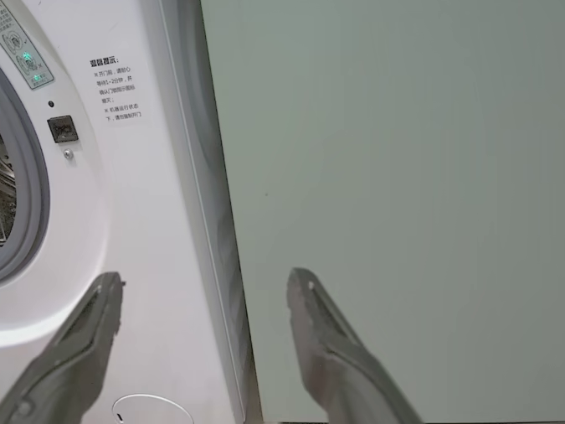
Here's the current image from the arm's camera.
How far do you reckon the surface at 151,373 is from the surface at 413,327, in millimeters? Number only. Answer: 300
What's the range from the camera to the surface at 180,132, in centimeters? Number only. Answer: 33.1
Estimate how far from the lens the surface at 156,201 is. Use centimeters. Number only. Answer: 35.2
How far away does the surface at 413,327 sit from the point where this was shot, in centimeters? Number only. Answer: 44.4
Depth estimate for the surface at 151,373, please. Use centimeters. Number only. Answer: 47.4
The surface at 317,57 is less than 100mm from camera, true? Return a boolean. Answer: False
